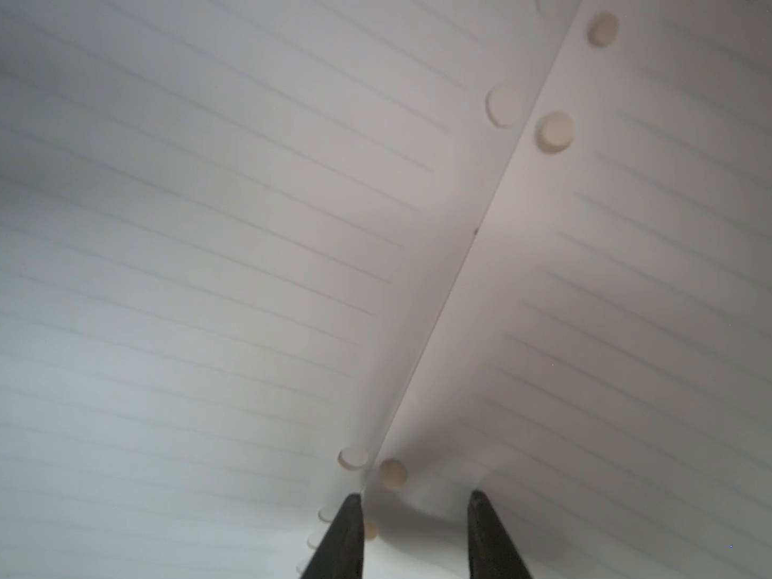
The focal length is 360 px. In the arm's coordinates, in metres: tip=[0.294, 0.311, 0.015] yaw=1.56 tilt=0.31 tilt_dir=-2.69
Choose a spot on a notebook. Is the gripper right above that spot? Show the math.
Notebook: at (146, 275)
Spot straight below the gripper: (427, 512)
Offset right in the picture ≈ -0.069 m
Offset up in the picture ≈ 0.059 m
Picture right, in the arm's axes = (cos(yaw), sin(yaw)) = (cos(1.56), sin(1.56)) = (0.011, 1.000)
Picture up, in the arm's axes = (-sin(yaw), cos(yaw)) = (-1.000, 0.011)
Move = offset right · picture right + offset up · picture up = -0.069 · (0.011, 1.000) + 0.059 · (-1.000, 0.011) = (-0.060, -0.068) m
Goal = tip + move = (0.294, 0.311) + (-0.060, -0.068) = (0.234, 0.243) m
Length of the move = √((-0.060)² + (-0.068)²) = 0.091 m
Lined up (within 0.02 m)? 0.091 ≥ 0.02, so no
